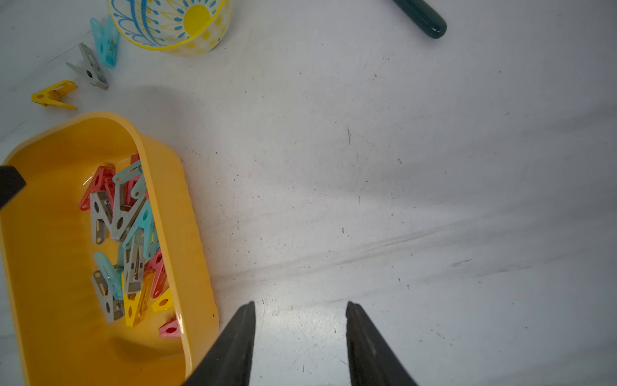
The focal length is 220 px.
Prompt: I'm wondering how far the surface at x=482, y=256 is from the surface at x=353, y=34. (in inches) A rough figure will do. Just the number.
Response: 9

Prompt: I'm wondering how far the surface at x=414, y=343 is from the surface at x=503, y=322. (in inches) A rough figure will do. Just the number.
Response: 3

Prompt: I'm wondering how far the surface at x=432, y=19 is from the surface at x=474, y=42. (in inches) A rough figure will do. Just the number.
Response: 2

Prompt: what depth is the surface at x=353, y=34 at
(in inches) A rough figure will do. Just the number.
Response: 9

Prompt: Estimate the distance from the camera to the surface at x=482, y=256. (in inches) A rough figure will do. Just the number.
Response: 8

